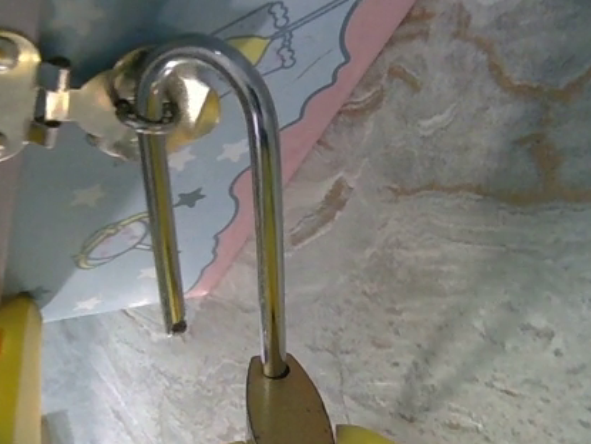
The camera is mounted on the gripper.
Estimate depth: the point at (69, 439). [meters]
It's 0.33m away.

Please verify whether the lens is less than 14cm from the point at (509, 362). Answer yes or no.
yes

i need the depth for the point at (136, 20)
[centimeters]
Estimated at 8cm.

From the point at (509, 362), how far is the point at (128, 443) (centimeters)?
Best guess: 20cm.

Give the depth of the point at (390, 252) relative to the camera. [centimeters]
11cm.

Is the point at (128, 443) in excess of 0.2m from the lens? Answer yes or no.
yes

